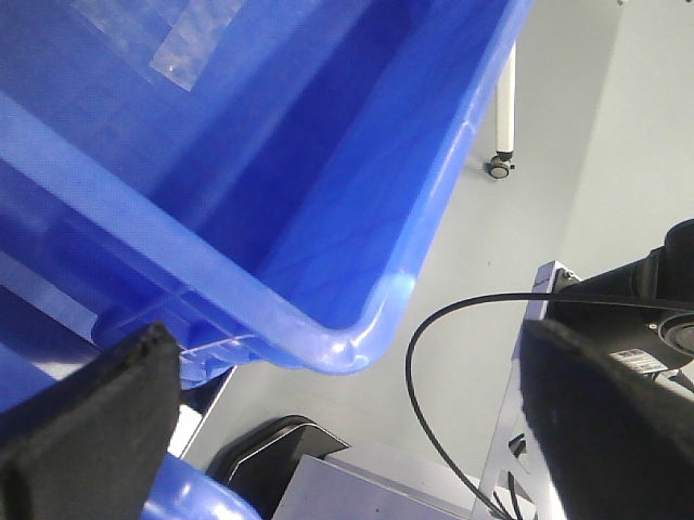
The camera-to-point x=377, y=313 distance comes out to 19.6 cm.
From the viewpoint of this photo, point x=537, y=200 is 174.1 cm away.
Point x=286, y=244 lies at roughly 34.9 cm from the camera.
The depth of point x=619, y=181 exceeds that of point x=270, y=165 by 160.7 cm.
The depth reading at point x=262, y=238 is 36.5 cm.
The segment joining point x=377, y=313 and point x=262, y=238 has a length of 18.5 cm.
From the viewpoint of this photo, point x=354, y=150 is 37.6 cm away.
